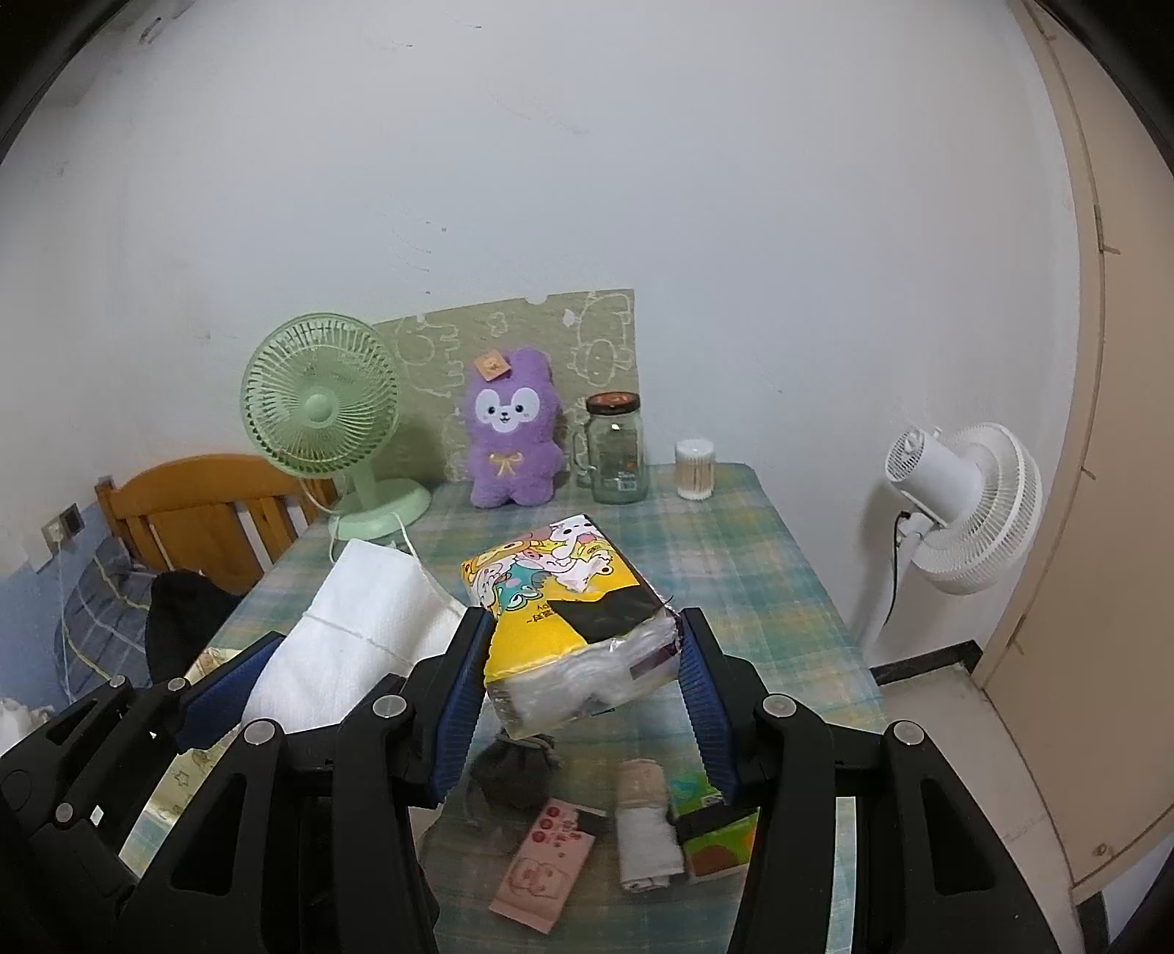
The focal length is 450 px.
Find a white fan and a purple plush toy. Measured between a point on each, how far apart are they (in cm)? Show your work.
White fan: at (972, 485), depth ≈ 49.3 cm
Purple plush toy: at (515, 459), depth ≈ 60.4 cm
Gap in the image plane ≈ 67.9 cm
Depth gap = 60.4 − 49.3 = 11.1 cm
Total distance = √(gap in the image plane² + depth gap²) = √(67.9² + 11.1²) = 68.8 cm
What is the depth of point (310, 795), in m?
0.062
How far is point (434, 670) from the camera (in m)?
0.089
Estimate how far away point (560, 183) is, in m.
0.519
